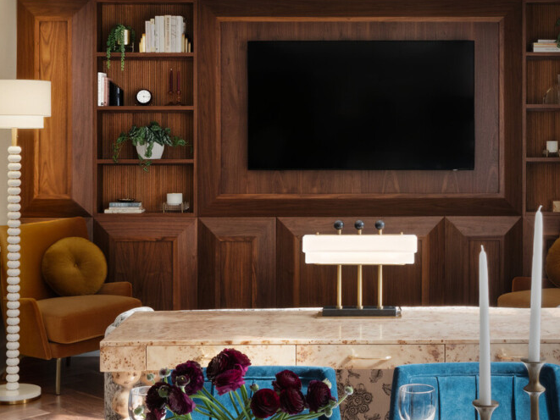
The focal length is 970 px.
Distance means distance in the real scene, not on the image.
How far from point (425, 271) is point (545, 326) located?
2850 millimetres

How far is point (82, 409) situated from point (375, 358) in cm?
247

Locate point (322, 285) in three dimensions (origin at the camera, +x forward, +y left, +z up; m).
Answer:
(6.25, -0.28, -0.48)

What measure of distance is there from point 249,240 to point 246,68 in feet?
3.61

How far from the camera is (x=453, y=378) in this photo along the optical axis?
8.46 feet

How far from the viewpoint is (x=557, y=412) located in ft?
8.33

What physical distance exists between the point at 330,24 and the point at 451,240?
1586 millimetres

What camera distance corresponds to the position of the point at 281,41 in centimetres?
621

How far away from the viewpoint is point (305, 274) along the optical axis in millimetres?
6239

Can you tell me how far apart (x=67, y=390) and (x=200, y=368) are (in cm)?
406

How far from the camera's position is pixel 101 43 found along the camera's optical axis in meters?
6.33

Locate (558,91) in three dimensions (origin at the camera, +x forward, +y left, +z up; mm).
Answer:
(6048, -1780, 757)

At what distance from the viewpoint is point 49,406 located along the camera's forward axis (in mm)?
5339

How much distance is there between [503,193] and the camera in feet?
20.2

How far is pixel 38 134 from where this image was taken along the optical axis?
6.34m

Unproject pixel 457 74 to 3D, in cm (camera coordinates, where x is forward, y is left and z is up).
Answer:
(611, -113, 86)

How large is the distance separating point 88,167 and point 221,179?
2.74ft

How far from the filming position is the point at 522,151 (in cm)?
604
